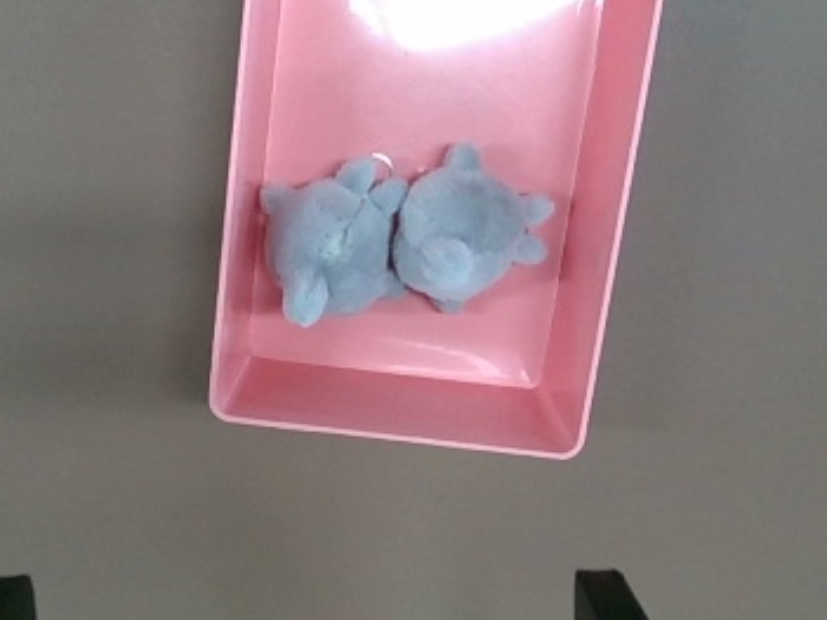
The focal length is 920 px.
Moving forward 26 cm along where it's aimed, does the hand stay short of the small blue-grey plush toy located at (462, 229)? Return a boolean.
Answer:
true
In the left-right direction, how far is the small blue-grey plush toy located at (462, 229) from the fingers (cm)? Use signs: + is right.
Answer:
7.7
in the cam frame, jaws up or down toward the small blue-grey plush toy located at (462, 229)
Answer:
up
